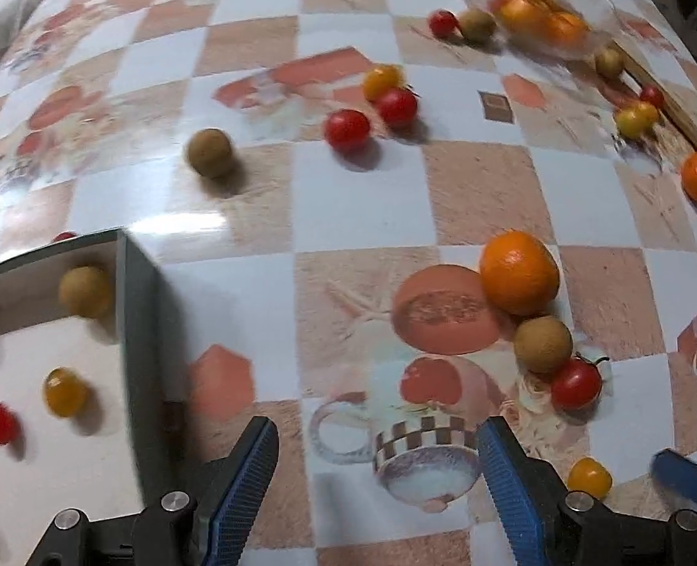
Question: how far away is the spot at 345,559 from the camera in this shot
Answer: Close to 0.13 metres.

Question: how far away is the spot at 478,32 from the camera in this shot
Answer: Close to 0.22 metres.

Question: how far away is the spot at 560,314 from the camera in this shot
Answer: Close to 0.17 metres.

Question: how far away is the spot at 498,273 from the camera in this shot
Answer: Close to 0.15 metres.

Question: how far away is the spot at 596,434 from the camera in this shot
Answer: Close to 0.15 metres.

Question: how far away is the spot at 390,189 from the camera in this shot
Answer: Close to 0.19 metres.

